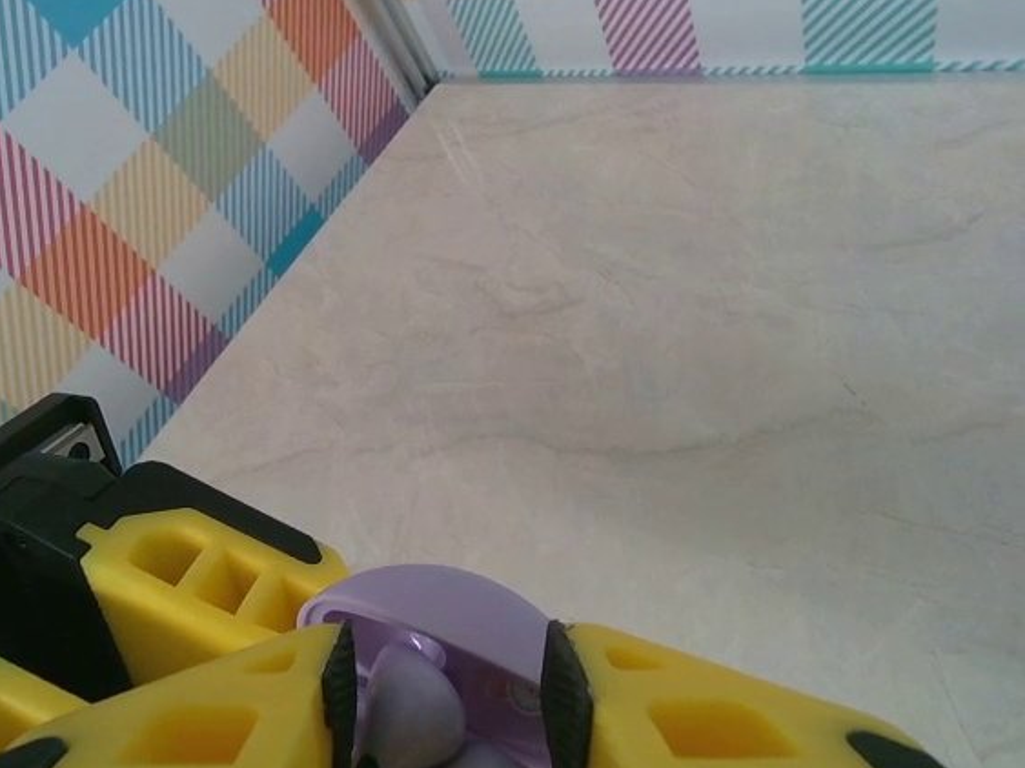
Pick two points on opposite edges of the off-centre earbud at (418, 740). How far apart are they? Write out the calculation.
Physical span: about 1.3 cm
Edge pixels: (362, 730), (459, 748)
Apparent span = sqrt((459 - 362)^2 + (748 - 730)^2) = 99 px
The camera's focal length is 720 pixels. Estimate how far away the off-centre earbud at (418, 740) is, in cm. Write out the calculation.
Depth = focal length * physical span / apparent span = 720 * 1.3 / 99 = 9.5 cm
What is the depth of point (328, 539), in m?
0.502
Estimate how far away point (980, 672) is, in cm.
30.4
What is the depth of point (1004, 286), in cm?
39.2
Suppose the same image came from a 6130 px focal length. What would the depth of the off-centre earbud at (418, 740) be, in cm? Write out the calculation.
Depth = focal length * physical span / apparent span = 6130 * 1.3 / 99 = 80.5 cm
